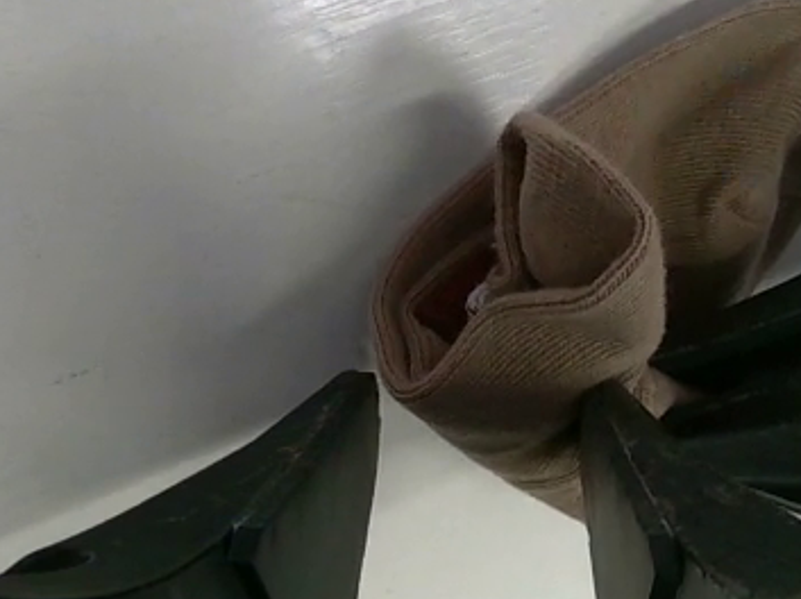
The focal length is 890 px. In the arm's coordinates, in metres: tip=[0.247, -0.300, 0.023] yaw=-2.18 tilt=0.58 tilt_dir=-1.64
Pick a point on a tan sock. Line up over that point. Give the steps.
Tan sock: at (536, 234)
Spot straight below the gripper: (475, 388)
Error right in the image ≈ 0.007 m
Error up in the image ≈ 0.032 m
Image right, in the arm's axes = (cos(yaw), sin(yaw)) = (cos(-2.18), sin(-2.18)) = (-0.572, -0.820)
Image up, in the arm's axes = (-sin(yaw), cos(yaw)) = (0.820, -0.572)
Move = error right × image right + error up × image up = 0.007 × (-0.572, -0.820) + 0.032 × (0.820, -0.572) = (0.022, -0.024) m
New position = tip + move = (0.247, -0.300) + (0.022, -0.024) = (0.269, -0.324) m
Length of the move = √(0.022² + (-0.024)²) = 0.033 m
Lined up before the move (within 0.02 m)? 0.033 ≥ 0.02, so no
